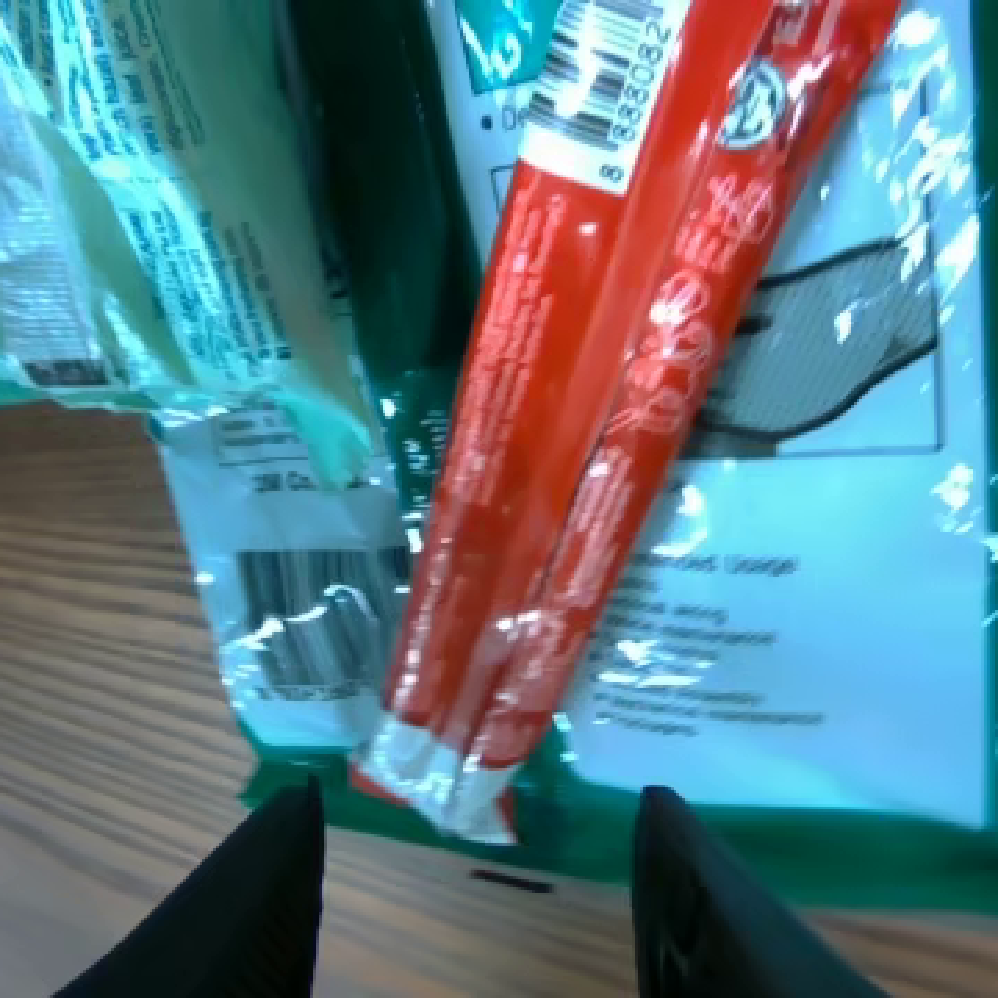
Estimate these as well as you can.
Suppose the green package at x=45, y=139 was the goal and the gripper had been traveling to the left as the camera sees it. Has it overshot or stopped short?
=> stopped short
A hand reaching in from which edge of the photo is more likely to knock the green package at x=45, y=139, right or left?
=> left
